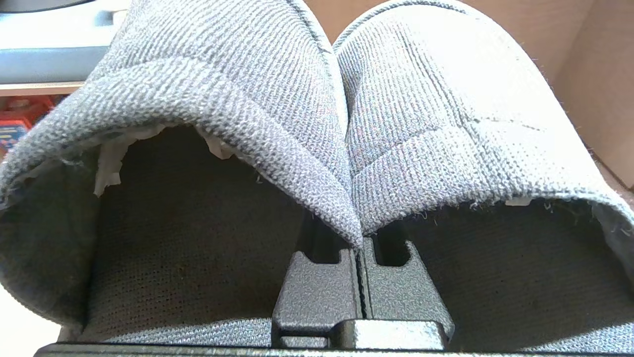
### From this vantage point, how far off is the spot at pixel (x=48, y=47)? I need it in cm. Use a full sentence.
The spot at pixel (x=48, y=47) has a depth from the camera of 69.5 cm.

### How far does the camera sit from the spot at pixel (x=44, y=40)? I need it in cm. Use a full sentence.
The camera sees the spot at pixel (x=44, y=40) at a depth of 69.5 cm.

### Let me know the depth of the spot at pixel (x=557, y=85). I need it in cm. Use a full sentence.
From the viewpoint of this photo, the spot at pixel (x=557, y=85) is 122.9 cm away.

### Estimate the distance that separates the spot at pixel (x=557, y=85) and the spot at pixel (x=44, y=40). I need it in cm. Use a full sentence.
The segment joining the spot at pixel (x=557, y=85) and the spot at pixel (x=44, y=40) has a length of 161.9 cm.

